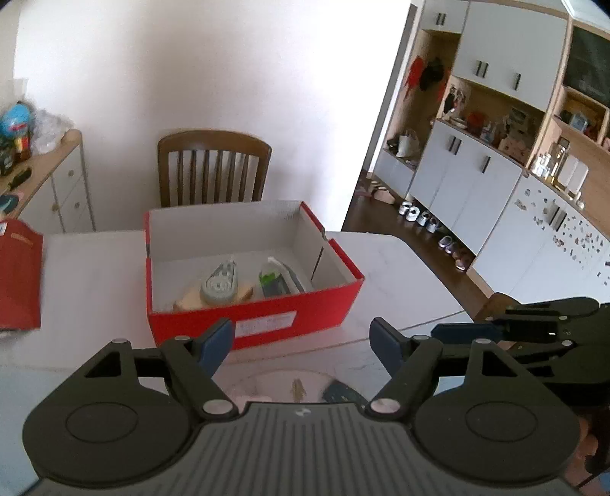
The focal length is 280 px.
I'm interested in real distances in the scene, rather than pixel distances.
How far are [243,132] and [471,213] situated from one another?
72.22 inches

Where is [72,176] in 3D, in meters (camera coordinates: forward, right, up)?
(0.756, -0.830, 0.280)

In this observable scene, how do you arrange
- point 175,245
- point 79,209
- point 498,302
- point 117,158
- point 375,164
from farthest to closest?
1. point 375,164
2. point 117,158
3. point 79,209
4. point 498,302
5. point 175,245

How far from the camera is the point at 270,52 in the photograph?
87.3cm

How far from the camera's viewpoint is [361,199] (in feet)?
8.888

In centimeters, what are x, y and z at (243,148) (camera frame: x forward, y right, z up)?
(104.8, -22.9, 40.9)

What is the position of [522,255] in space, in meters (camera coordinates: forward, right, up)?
(1.550, 1.539, -0.013)

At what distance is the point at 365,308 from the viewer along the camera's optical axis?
0.488 metres

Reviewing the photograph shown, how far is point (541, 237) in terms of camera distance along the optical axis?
4.591 feet

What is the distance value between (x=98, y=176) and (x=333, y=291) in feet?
3.640

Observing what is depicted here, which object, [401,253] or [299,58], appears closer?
[401,253]

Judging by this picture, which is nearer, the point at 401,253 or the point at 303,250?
the point at 303,250

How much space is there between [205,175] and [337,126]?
60.7 cm

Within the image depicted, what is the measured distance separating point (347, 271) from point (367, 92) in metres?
1.033

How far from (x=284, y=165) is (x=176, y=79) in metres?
0.601

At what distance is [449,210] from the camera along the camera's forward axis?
2.179 m

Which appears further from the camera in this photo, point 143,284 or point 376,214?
point 376,214

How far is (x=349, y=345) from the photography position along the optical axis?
419 mm

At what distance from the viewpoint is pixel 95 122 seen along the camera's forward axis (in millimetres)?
790

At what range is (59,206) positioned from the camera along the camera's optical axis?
0.662 m

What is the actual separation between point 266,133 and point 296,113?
15.2 centimetres

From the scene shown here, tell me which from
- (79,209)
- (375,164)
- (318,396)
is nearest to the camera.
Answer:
(318,396)

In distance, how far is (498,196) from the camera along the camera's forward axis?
1705 millimetres
